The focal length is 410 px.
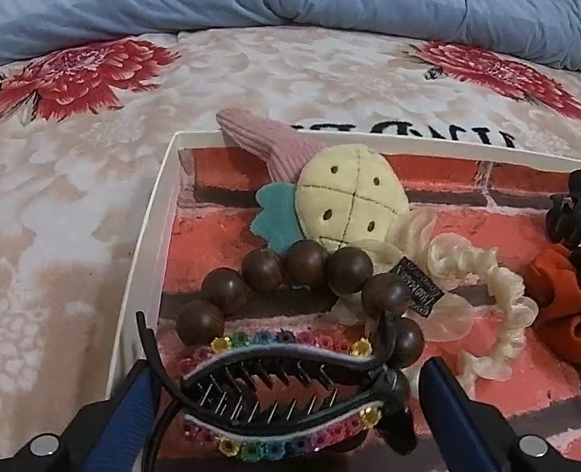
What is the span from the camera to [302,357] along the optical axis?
111mm

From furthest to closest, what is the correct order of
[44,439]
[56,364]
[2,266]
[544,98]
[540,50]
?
1. [540,50]
2. [544,98]
3. [2,266]
4. [56,364]
5. [44,439]

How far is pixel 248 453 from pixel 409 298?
0.294 ft

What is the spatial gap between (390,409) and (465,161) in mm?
205

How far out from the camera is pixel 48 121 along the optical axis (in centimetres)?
32.2

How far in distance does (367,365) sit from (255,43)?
0.480 m

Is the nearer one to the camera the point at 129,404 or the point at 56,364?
the point at 129,404

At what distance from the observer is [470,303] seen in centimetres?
18.8

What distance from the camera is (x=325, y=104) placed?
34.9 centimetres

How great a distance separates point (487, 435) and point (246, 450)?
0.063m

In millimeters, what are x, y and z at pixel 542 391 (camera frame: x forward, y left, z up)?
(151, -117, -70)

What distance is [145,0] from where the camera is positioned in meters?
0.494

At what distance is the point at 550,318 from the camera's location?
0.542 feet

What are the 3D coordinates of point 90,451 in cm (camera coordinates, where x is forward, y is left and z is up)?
(6.8, 4.1, -4.4)

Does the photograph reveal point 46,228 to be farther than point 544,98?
No

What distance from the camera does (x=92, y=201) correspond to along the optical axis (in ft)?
0.758

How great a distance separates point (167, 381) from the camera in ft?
0.347

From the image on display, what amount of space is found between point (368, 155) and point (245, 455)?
14.5 cm

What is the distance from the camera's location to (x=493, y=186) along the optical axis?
0.270 meters

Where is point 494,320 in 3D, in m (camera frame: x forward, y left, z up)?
(0.181, -0.101, -0.041)

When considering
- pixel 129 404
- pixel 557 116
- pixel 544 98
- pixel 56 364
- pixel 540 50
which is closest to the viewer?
pixel 129 404

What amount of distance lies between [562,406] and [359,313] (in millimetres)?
109

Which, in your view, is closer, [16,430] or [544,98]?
[16,430]
